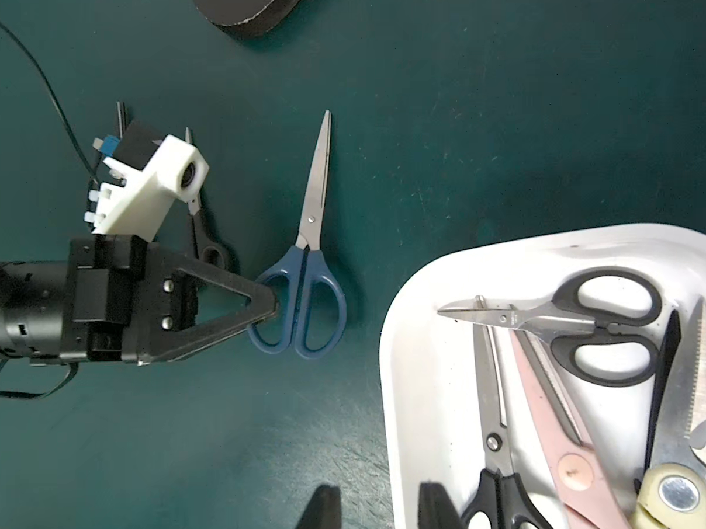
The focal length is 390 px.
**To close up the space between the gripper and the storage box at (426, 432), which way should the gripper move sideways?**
Right

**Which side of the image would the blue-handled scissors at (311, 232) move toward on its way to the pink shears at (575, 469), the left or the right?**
Right

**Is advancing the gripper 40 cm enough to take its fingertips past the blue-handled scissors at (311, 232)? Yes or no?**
Yes

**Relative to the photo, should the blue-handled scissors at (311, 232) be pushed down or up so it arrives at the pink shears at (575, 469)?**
Down

